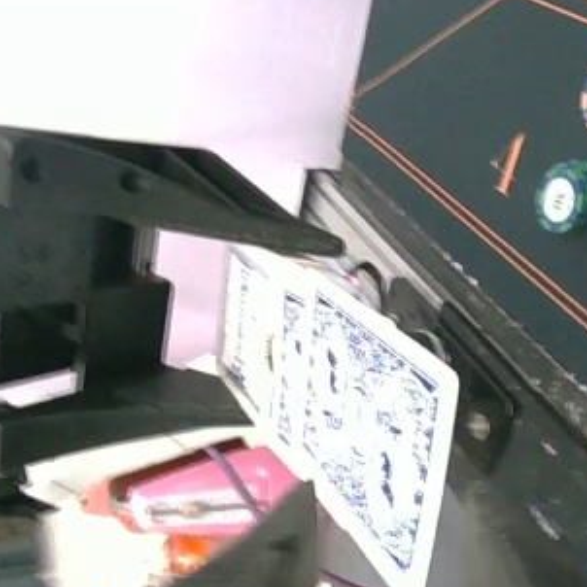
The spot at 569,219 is 1.8 cm above the table.
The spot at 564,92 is 0.0 cm above the table.
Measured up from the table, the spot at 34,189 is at 31.9 cm.
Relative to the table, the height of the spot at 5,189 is 32.8 cm.
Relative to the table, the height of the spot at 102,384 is 29.7 cm.
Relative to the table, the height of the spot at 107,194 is 29.6 cm.
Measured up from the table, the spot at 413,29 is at 0.0 cm.
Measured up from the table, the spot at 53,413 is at 31.6 cm.
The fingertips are 27.1 cm off the table.
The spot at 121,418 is 29.3 cm above the table.
